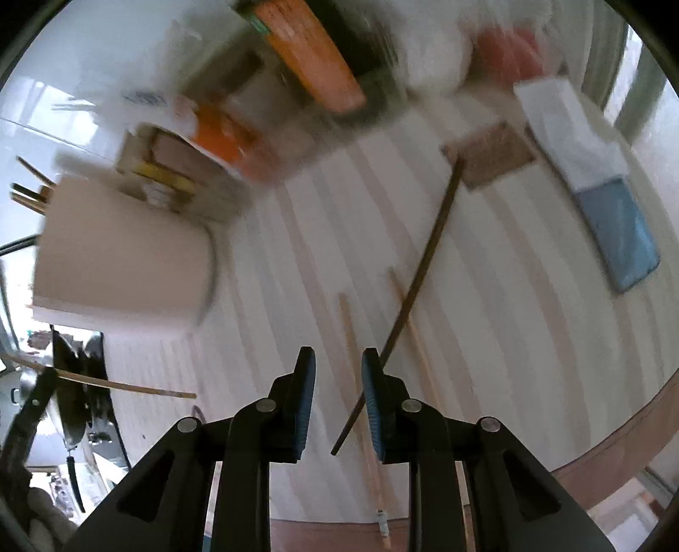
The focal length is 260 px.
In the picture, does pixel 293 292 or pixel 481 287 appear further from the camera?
pixel 293 292

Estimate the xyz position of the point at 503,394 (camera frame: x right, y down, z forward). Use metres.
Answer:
(0.124, 0.082, 0.158)

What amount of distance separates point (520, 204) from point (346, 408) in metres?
0.228

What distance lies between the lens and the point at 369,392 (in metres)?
0.090

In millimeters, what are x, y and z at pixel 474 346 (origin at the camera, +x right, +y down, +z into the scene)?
(101, 45, 174)

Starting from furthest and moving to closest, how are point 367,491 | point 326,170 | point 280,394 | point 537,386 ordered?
point 326,170 → point 367,491 → point 537,386 → point 280,394

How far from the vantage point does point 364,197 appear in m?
0.228

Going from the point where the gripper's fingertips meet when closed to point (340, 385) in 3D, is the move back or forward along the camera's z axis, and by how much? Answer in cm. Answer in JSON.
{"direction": "forward", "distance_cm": 8.7}

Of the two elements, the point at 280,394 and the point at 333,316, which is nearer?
the point at 280,394

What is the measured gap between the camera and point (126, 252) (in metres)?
0.188

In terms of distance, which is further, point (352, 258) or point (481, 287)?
point (352, 258)

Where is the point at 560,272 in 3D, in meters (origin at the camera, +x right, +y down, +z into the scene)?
(0.173, -0.011, 0.150)

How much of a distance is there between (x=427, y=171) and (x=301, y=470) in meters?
0.314

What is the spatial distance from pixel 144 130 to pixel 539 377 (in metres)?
0.414

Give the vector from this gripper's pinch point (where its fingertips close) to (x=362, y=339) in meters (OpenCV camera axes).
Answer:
(0.018, 0.007, 0.084)

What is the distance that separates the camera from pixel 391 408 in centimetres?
7.5

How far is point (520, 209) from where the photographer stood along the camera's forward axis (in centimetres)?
16.9

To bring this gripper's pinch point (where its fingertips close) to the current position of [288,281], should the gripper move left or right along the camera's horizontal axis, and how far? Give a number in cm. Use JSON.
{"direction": "left", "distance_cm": 5.0}

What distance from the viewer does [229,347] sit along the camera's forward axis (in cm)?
27.2

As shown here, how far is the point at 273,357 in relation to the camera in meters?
0.247

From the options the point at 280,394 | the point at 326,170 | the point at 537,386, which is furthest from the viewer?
the point at 326,170

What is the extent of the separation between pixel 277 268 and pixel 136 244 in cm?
15.1

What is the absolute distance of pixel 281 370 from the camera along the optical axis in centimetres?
24.1

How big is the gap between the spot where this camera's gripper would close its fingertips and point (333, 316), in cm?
9.8

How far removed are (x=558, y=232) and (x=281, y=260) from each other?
0.256 m

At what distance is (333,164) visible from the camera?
24.4 cm
